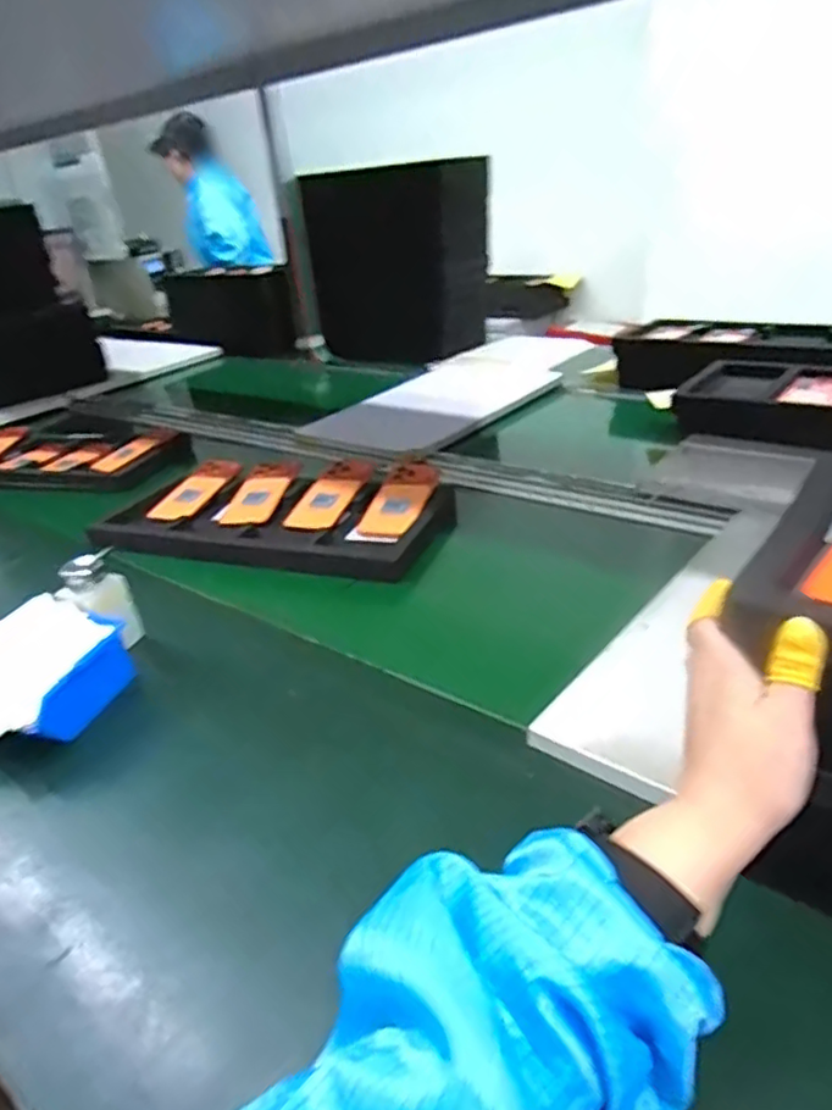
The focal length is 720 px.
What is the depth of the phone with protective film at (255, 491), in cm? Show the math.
Edges: (214, 519), (297, 467)
Physical span ≈ 14.7 cm
Apparent span = √((297 − 214)² + (519 − 467)²) = 98 px
Distance from the camera = focal length × physical span / apparent span = 720 × 14.7 / 98 = 108.0 cm
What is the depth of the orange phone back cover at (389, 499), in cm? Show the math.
Edges: (425, 463), (373, 542)
Physical span ≈ 13.1 cm
Apparent span = √((425 − 373)² + (542 − 463)²) = 95 px
Distance from the camera = focal length × physical span / apparent span = 720 × 13.1 / 95 = 99.3 cm
